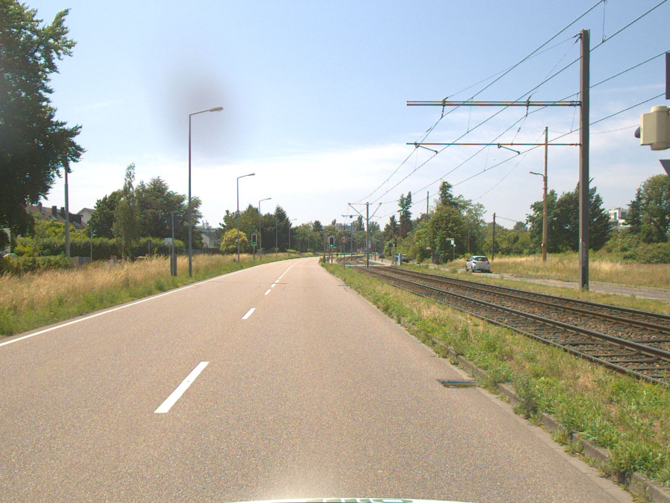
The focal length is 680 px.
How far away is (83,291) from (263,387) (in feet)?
47.1

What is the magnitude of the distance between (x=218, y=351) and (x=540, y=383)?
16.7ft

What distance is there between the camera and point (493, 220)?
73.3 metres

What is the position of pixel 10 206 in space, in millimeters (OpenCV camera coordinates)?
(-15085, -1982, 31170)

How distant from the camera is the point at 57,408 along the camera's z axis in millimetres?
6686

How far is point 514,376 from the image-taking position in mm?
7637

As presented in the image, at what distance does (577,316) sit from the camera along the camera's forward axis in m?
19.5

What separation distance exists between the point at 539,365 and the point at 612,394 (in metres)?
0.92

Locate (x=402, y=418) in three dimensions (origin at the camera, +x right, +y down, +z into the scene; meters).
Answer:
(0.63, 1.50, 6.38)

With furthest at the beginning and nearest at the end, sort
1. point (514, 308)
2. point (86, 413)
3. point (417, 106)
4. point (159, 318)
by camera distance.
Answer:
point (417, 106) → point (514, 308) → point (159, 318) → point (86, 413)

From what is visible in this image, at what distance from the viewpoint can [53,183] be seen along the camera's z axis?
1379 inches

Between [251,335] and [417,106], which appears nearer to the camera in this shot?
[251,335]

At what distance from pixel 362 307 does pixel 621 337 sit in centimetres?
692

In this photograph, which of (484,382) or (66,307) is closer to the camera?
(484,382)

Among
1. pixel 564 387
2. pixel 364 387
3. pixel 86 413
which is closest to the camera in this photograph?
pixel 86 413

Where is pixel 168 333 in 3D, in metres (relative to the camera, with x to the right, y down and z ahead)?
(-3.16, 1.48, 12.75)

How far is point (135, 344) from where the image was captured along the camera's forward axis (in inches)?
446

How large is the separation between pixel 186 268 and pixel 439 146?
57.1 feet

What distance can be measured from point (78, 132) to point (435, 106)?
17.9 meters

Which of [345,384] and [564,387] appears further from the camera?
[345,384]

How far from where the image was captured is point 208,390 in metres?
7.52

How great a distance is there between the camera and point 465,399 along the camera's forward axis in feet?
24.1

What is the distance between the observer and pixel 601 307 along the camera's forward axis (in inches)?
888
